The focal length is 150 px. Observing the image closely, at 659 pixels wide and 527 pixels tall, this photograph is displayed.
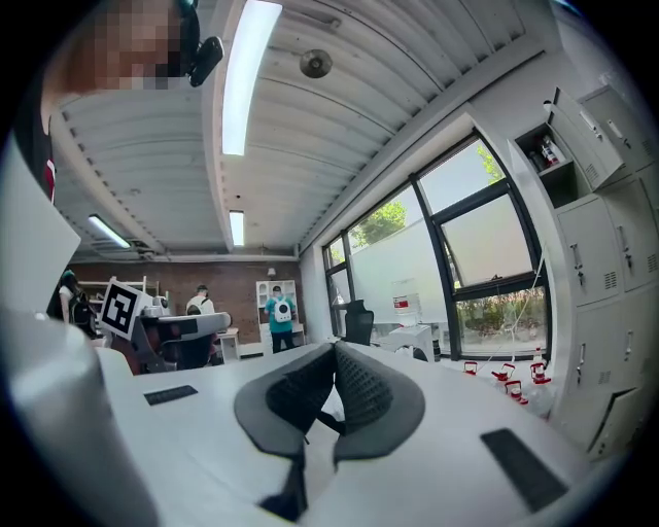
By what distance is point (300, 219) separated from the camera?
11.185 ft

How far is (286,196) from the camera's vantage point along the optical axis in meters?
2.54

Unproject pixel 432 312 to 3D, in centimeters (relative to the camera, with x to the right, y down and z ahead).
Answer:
(129.7, 57.8, 175.4)

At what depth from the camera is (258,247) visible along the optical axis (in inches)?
176.60

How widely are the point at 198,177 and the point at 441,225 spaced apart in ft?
10.95

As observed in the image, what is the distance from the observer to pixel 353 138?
1.61 meters

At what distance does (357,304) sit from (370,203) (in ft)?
5.48

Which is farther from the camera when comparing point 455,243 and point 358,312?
point 358,312

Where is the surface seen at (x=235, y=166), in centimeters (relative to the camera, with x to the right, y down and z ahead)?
(-129.7, -136.5, 170.1)

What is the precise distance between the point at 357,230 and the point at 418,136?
6.432 ft

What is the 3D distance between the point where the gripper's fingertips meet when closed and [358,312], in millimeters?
2163

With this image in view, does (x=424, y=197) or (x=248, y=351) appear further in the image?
(x=248, y=351)

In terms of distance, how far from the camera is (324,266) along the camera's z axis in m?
4.22

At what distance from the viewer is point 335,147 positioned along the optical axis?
1.73m

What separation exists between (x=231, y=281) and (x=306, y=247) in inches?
94.05

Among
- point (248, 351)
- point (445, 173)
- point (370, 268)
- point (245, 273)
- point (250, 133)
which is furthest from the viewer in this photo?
point (245, 273)

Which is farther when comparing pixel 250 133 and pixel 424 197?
pixel 424 197

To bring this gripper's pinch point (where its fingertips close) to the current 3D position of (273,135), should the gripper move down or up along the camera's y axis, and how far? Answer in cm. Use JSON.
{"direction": "up", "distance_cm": 156.2}

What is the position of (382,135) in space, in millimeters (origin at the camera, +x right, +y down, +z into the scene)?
(641, -1656, 1568)

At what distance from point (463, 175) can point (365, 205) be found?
1.55 m

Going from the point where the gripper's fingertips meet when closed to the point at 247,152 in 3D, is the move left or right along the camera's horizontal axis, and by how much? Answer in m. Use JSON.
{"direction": "left", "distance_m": 1.036}

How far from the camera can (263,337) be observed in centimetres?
369.4

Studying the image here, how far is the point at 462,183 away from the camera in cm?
134.5

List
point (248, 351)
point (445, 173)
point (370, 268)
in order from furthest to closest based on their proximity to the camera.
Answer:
point (248, 351) > point (370, 268) > point (445, 173)

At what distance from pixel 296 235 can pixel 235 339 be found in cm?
310.6

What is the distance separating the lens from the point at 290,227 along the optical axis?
3.72 m

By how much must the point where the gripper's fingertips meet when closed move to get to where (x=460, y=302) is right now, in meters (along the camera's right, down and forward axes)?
(1.437, 0.334, 1.313)
